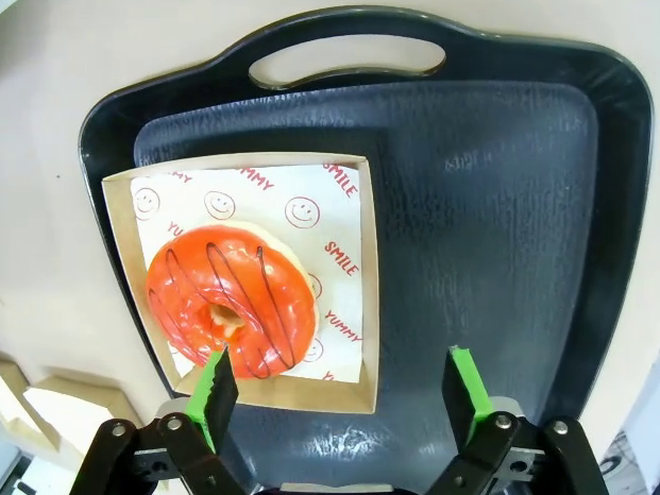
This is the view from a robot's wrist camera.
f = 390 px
> Estimate the real-world distance between the spot at (371,140) and the spot at (175,294).
12.2 centimetres
> Between the spot at (152,27) and the spot at (66,175), how much farther out is the latter?
4.5 centimetres
> Need depth of the spot at (301,122) from the camera.
17.6 centimetres
> How far are the spot at (50,129) and the spot at (66,175) from each other?
3.4 centimetres
> Is the spot at (371,140) less than 8 centimetres away from where the picture was taken? Reply YES or NO.
NO
> What is the depth value of the spot at (50,129)?
19.7 centimetres
